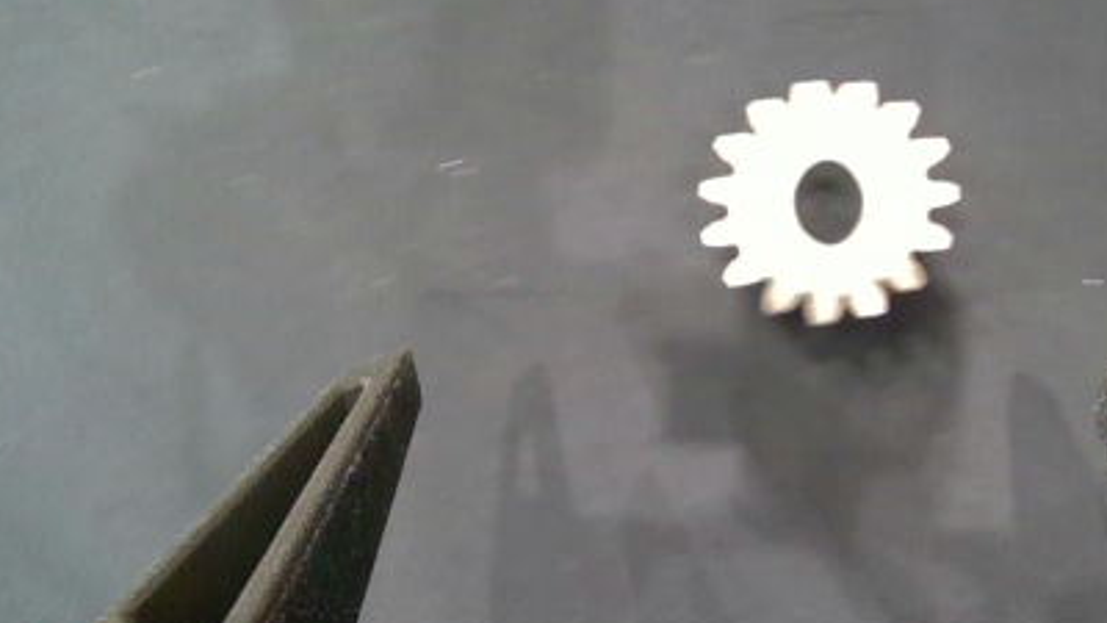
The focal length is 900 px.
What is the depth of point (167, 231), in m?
0.19
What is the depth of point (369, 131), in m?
0.18
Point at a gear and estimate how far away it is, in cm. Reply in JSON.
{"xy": [839, 128], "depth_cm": 15.6}
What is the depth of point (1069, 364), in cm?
18.2
